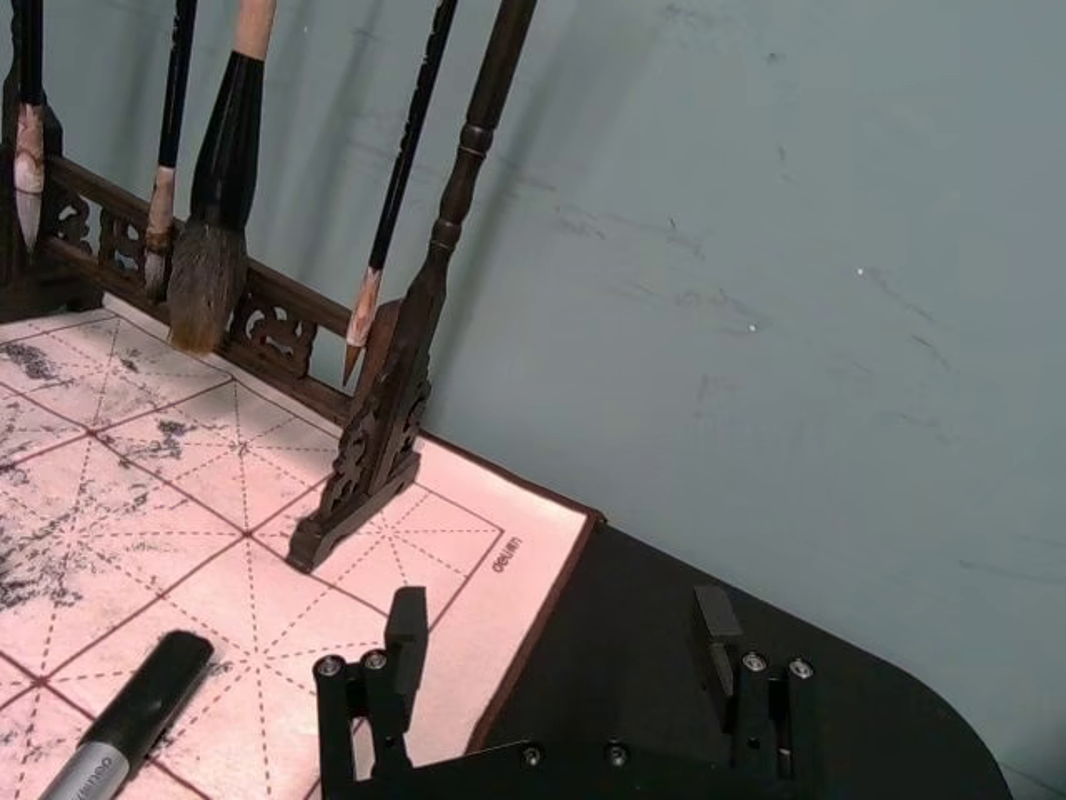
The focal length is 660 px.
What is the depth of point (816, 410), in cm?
37.9
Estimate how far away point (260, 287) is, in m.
0.32
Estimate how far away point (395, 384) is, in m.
0.30
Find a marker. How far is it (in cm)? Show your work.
Position in the image: (142, 709)
Edge pixels: (106, 708), (155, 742)
Size in the image = √((155 - 106)² + (742 - 708)²) = 60 px
Real size ≈ 1.9 cm
Distance = focal length · real size / size in the image = 660 · 1.9 / 60 = 20.9 cm
